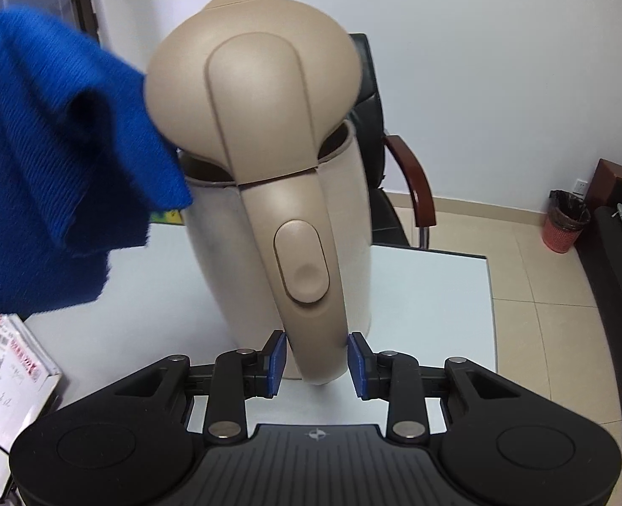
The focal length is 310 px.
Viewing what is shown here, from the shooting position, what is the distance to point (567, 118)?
3.373ft

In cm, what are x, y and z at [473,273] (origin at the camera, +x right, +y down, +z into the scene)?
(21.0, 2.5, 37.0)

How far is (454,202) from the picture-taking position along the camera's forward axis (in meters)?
1.573

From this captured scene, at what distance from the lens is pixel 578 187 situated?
122.9 cm

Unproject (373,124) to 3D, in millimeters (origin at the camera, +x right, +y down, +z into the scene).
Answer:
(188, -397, 901)

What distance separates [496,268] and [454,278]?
119.5 centimetres

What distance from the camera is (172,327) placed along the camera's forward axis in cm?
36.2

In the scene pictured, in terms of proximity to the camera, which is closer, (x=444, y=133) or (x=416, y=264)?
(x=416, y=264)

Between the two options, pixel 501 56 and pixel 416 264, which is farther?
pixel 501 56

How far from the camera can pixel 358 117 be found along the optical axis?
893 millimetres

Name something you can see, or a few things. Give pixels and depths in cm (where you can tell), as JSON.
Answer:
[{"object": "cloth", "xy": [62, 143]}, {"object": "red bin", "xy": [566, 220], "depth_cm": 118.8}, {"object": "white table", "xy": [425, 295], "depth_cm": 35.6}, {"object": "beige electric kettle", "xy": [277, 211], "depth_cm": 11.9}]

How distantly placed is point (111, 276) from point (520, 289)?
59.67 inches

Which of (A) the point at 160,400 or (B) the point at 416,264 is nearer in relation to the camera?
(A) the point at 160,400

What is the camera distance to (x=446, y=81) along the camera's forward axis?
115.1cm

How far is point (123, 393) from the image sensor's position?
0.220 ft

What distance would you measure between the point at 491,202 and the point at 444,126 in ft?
1.681

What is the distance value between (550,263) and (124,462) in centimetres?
179.0

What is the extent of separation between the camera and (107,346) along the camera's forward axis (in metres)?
0.347
